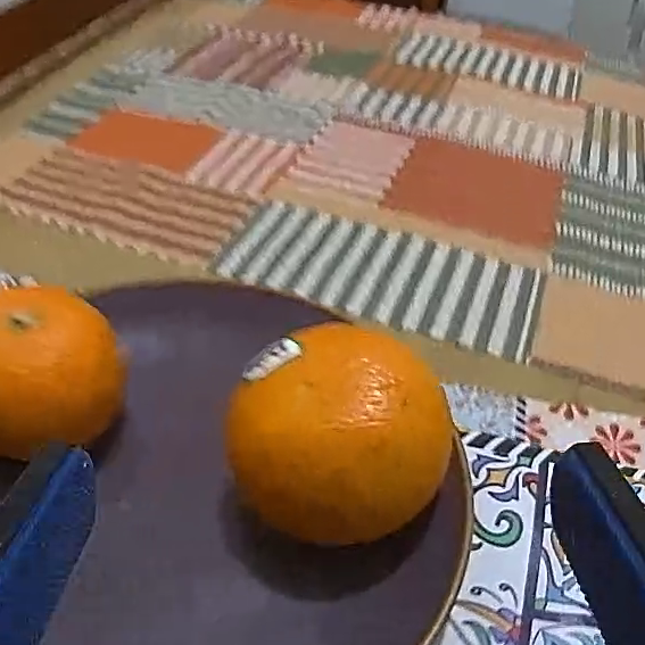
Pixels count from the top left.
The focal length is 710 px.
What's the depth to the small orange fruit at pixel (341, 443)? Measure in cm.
18.3 cm
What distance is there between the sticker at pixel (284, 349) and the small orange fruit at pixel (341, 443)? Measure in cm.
3.6 cm
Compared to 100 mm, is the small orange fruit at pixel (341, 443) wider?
no
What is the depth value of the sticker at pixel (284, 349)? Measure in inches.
8.1 in
